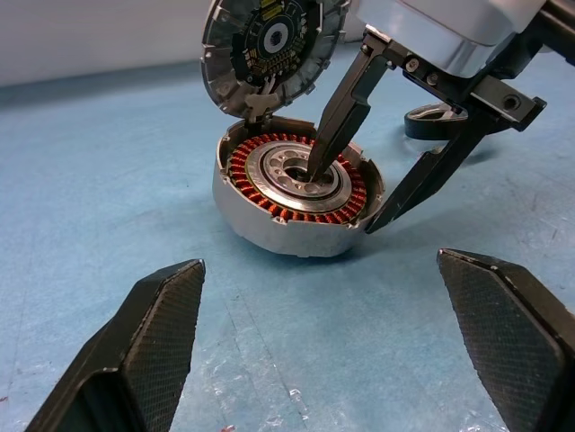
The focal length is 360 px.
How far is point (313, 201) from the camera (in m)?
0.187
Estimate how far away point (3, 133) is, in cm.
30.7
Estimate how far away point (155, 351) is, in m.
0.071
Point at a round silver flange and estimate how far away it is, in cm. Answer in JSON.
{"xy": [276, 166], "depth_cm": 19.6}
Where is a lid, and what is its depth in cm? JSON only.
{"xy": [268, 49], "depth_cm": 18.1}
